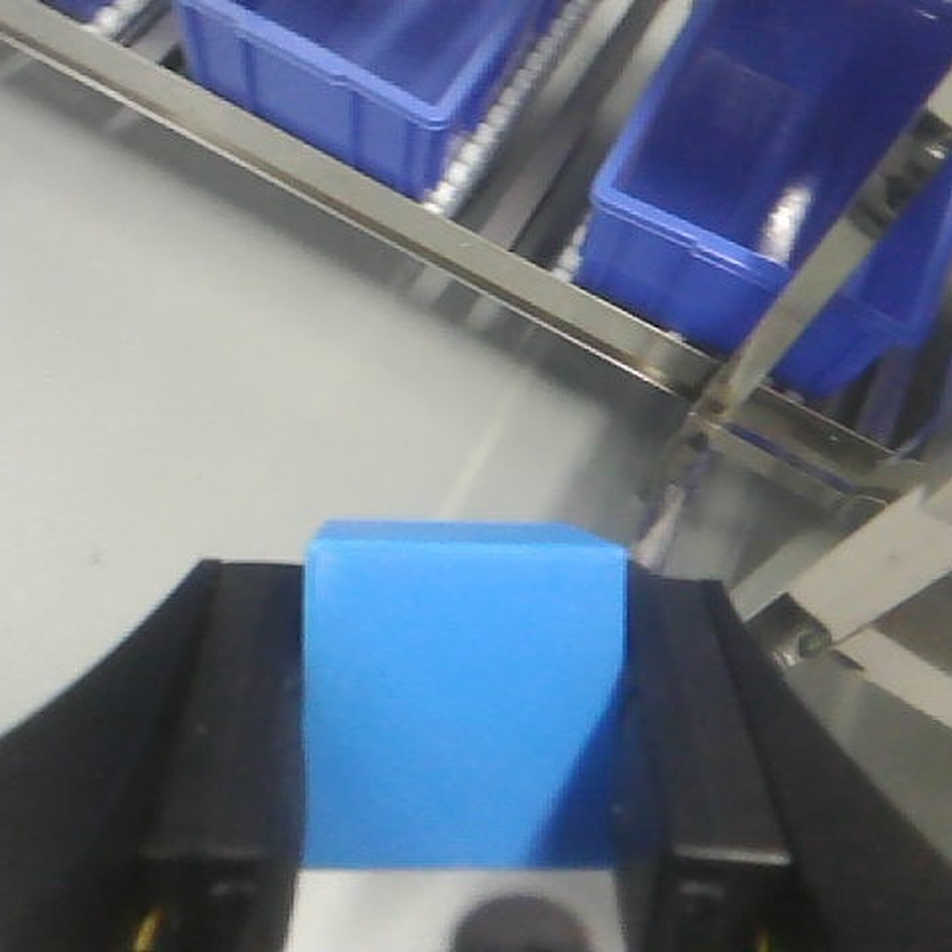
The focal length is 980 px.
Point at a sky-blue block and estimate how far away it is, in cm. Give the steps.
Location: (467, 643)
Edges: (465, 524), (465, 867)
Apparent span = 867 - 524 = 343 px
Real span ~ 4.0 cm
Depth = focal length * real span / apparent span = 980 * 4.0 / 343 = 11.4 cm
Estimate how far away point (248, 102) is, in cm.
111.2
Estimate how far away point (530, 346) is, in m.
1.423
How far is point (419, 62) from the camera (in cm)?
129.2
